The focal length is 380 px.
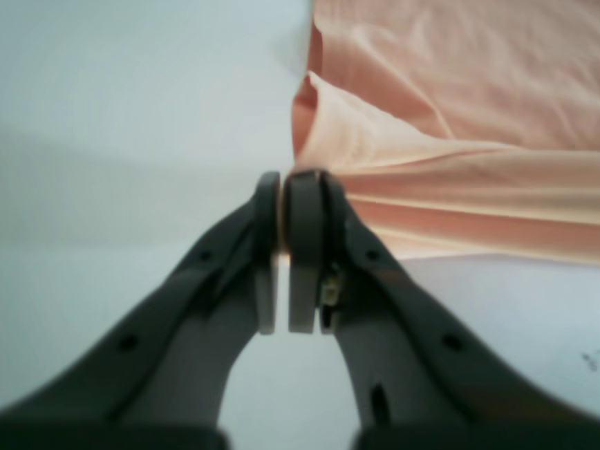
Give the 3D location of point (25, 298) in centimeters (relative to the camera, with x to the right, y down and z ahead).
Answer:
(-17.3, 4.7, 23.4)

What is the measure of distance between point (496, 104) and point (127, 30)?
0.879 feet

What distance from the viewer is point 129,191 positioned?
9.82 inches

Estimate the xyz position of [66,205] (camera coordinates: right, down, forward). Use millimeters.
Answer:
(-154, -13, 244)

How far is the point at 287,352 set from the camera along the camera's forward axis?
0.243 m

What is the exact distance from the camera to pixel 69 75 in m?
0.258

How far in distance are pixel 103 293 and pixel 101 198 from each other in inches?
2.45

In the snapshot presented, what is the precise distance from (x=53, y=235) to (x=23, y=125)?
80 millimetres

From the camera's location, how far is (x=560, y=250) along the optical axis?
263 millimetres

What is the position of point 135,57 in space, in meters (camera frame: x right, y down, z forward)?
(-0.117, -0.119, 0.263)

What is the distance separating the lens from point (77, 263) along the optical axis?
0.240 metres

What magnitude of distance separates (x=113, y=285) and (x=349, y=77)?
0.688ft

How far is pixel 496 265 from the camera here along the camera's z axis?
0.264m

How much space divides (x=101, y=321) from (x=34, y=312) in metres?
0.042

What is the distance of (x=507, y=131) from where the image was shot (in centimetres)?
25.9

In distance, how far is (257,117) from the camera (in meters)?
0.264

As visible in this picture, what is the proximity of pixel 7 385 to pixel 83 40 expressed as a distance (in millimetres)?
234

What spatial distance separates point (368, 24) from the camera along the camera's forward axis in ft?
0.879
